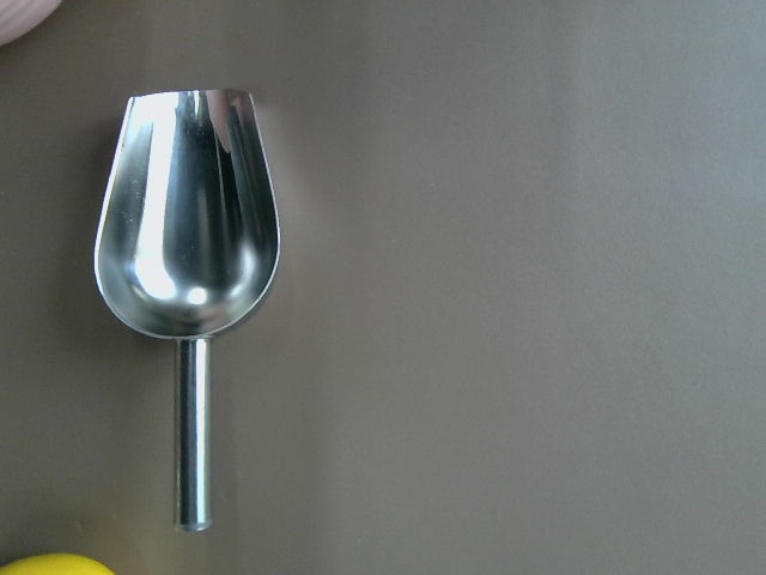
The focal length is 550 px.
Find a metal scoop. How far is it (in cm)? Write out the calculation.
Pixel: (187, 254)
Edge pixels: (98, 285), (243, 317)
Apparent size = sqrt((243 - 98)**2 + (317 - 285)**2) = 148 px
Physical size ~ 7.7 cm
Distance = focal length * physical size / apparent size = 550 * 7.7 / 148 = 28.6 cm
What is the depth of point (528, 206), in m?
0.324
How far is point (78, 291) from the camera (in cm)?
33.0
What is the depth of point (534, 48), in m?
0.324
